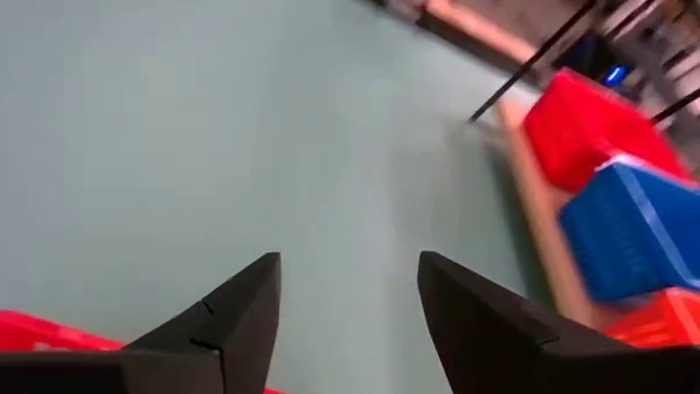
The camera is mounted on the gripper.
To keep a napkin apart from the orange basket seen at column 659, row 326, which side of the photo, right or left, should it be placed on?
Left.
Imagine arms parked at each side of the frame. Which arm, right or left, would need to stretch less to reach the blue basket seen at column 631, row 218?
Right.
